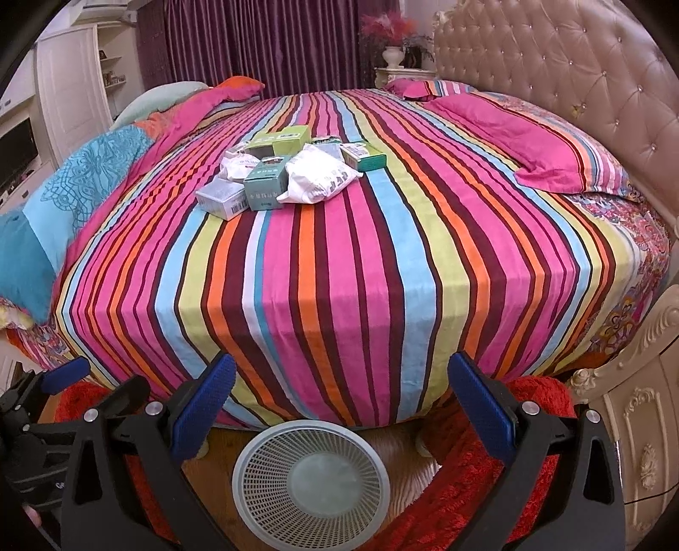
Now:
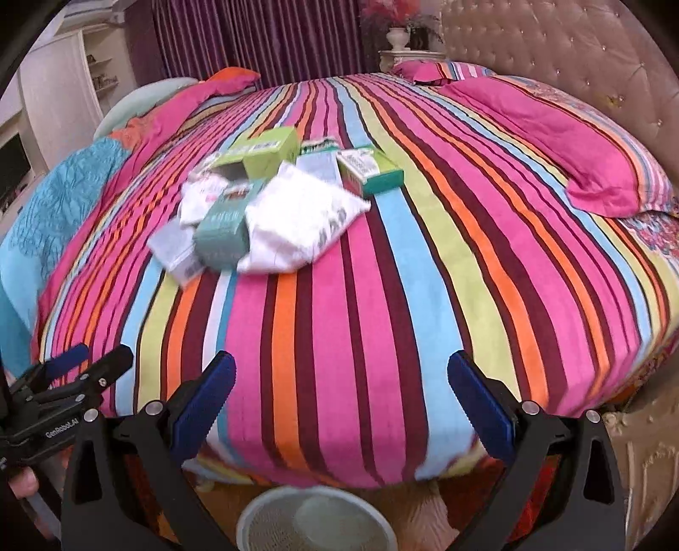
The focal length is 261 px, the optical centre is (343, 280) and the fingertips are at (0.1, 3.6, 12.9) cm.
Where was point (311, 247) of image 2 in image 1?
[326, 189]
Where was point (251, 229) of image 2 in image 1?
[289, 175]
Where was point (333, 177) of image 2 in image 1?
[338, 157]
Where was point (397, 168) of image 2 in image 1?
[382, 154]
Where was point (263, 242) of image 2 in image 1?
[297, 183]
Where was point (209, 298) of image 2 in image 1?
[250, 224]
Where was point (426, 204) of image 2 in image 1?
[401, 177]
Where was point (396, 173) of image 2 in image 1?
[381, 157]
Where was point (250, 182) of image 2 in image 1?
[279, 156]
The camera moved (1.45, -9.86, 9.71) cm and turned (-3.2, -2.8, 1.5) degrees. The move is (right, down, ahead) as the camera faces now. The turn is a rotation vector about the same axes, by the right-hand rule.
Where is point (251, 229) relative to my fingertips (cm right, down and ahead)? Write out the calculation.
Same point in image 1: (289, 175)
Lens distortion: too large to triangulate
Depth by eye ≈ 17.6 cm
Right of the camera ≈ -6.6 cm
Down from the camera ≈ -3.6 cm
Offset = (right, down, depth) − fingertips = (-6.6, -3.6, 17.6) − (0.1, 3.6, 12.9) = (-6.7, -7.2, 4.7) cm
Between the fingers? no
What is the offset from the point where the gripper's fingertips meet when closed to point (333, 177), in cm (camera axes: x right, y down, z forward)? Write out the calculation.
Same point in image 1: (338, 157)
Lens distortion: too large to triangulate
Depth by eye ≈ 24.9 cm
Right of the camera ≈ -1.0 cm
Down from the camera ≈ -10.4 cm
Offset = (right, down, depth) − fingertips = (-1.0, -10.4, 24.9) − (0.1, 3.6, 12.9) = (-1.1, -14.0, 12.0) cm
Between the fingers? no
